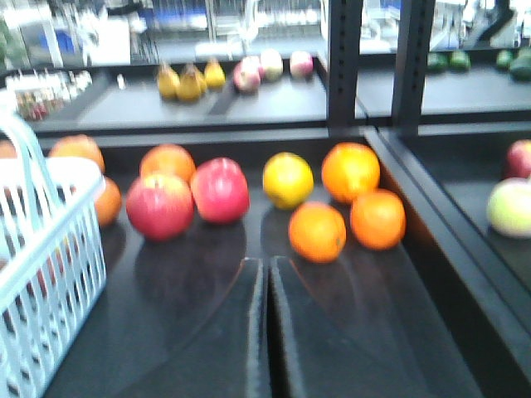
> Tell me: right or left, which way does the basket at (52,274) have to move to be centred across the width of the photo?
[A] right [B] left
A
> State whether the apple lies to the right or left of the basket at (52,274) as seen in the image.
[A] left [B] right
B
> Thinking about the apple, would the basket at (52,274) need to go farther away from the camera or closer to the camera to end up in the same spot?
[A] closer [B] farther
B
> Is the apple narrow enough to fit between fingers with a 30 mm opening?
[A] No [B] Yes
A
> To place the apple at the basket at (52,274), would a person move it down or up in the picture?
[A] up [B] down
B
